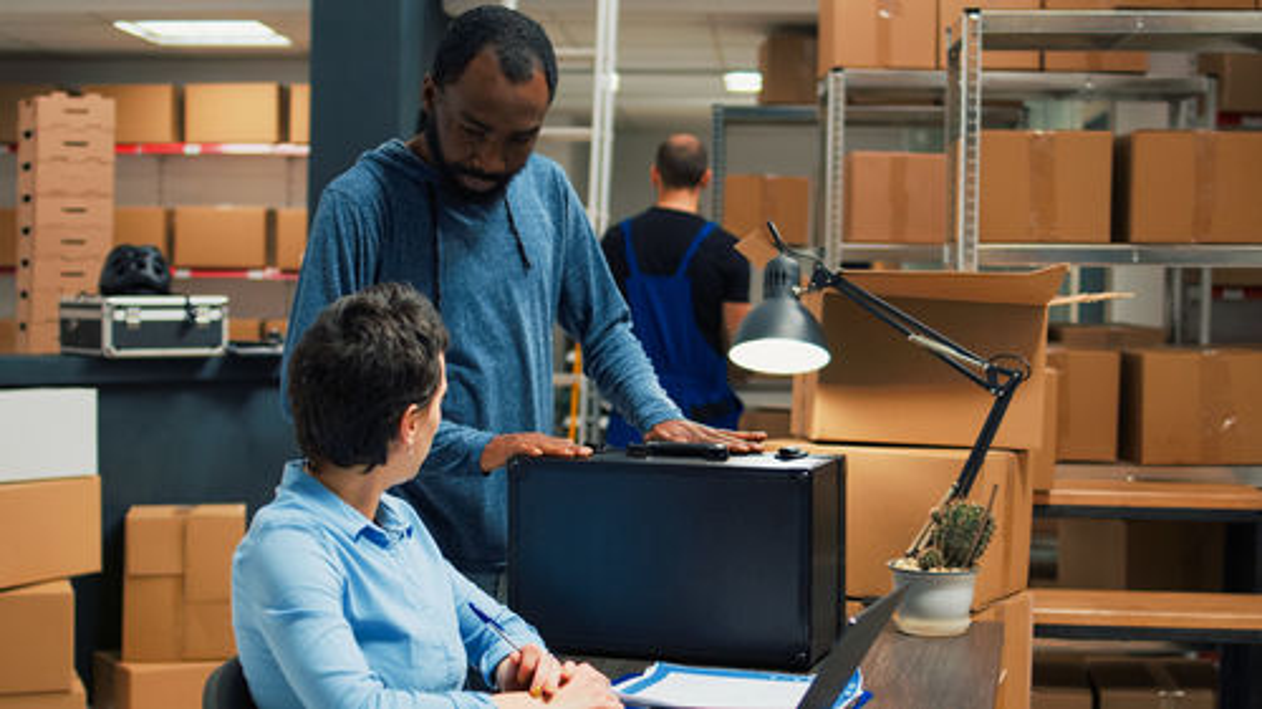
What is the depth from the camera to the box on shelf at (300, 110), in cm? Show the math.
Edges: (299, 83), (298, 144)
Real size across the view ≈ 32.0 cm
Size in pixels = √((299 - 298)² + (144 - 83)²) = 61 px
Focal length ≈ 1420 px
Distance from the camera = focal length · real size / size in pixels = 1420 · 32.0 / 61 = 744.9 cm
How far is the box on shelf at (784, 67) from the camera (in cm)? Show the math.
Edges: (787, 30), (787, 104)
Real size across the view ≈ 31.2 cm
Size in pixels = 104 - 30 = 74 px
Distance from the camera = focal length · real size / size in pixels = 1420 · 31.2 / 74 = 598.7 cm
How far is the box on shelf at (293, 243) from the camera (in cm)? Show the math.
Edges: (290, 207), (290, 271)
Real size across the view ≈ 33.5 cm
Size in pixels = 271 - 207 = 64 px
Distance from the camera = focal length · real size / size in pixels = 1420 · 33.5 / 64 = 743.3 cm
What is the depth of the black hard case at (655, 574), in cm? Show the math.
Edges: (506, 560), (845, 562)
Real size across the view ≈ 36.0 cm
Size in pixels = √((845 - 506)² + (562 - 560)²) = 339 px
Distance from the camera = focal length · real size / size in pixels = 1420 · 36.0 / 339 = 150.8 cm
